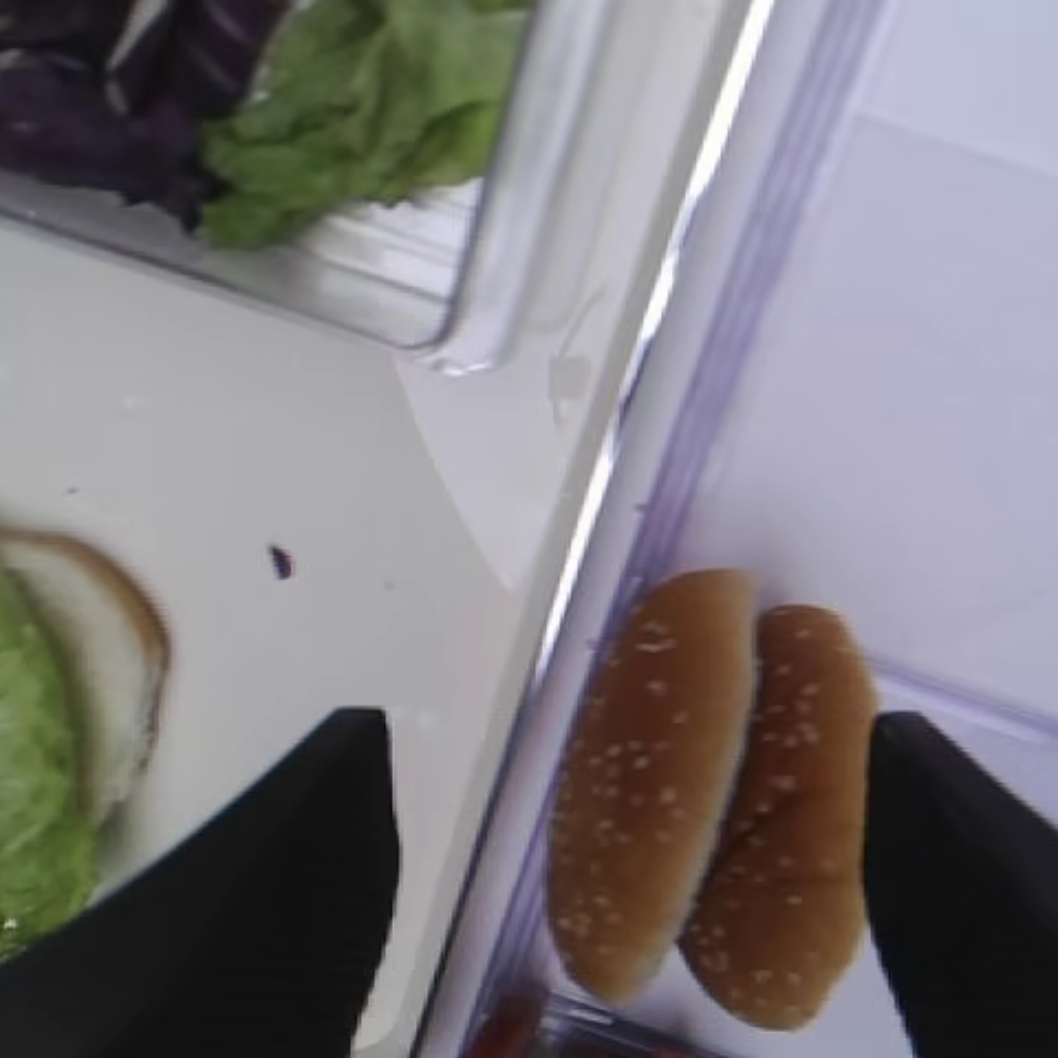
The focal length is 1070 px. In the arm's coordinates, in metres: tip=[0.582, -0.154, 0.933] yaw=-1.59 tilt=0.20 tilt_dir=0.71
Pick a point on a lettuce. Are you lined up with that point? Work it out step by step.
Lettuce: pixel (5, 836)
Spot straight below the gripper: (709, 484)
Error right in the image: about -0.175 m
Error up in the image: about -0.091 m
Image right, in the arm's axes = (cos(yaw), sin(yaw)) = (cos(-1.59), sin(-1.59)) = (-0.019, -1.000)
Image up, in the arm's axes = (-sin(yaw), cos(yaw)) = (1.000, -0.019)
Move = error right * image right + error up * image up = -0.175 * (-0.019, -1.000) + (-0.091) * (1.000, -0.019) = (-0.088, 0.177) m
New position = tip + move = (0.582, -0.154) + (-0.088, 0.177) = (0.494, 0.023) m
Length of the move = sqrt((-0.088)^2 + 0.177^2) = 0.198 m
Lined up (within 0.02 m)? 0.198 >= 0.02, so no
